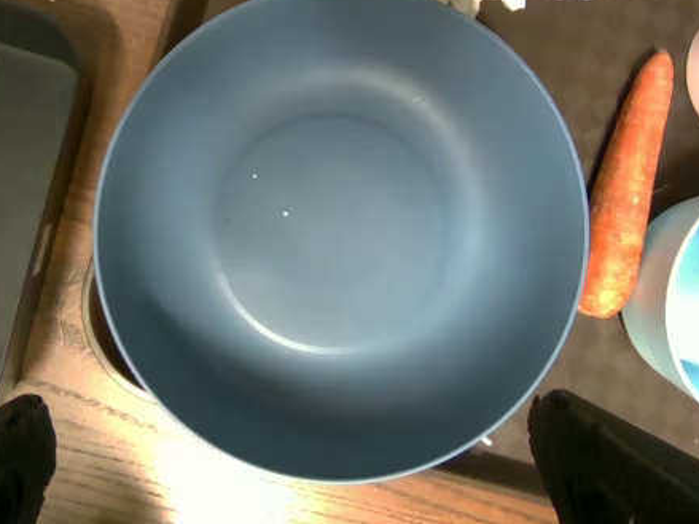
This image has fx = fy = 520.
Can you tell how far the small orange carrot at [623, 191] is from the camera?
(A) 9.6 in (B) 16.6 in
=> A
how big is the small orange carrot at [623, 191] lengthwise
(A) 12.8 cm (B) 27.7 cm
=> A
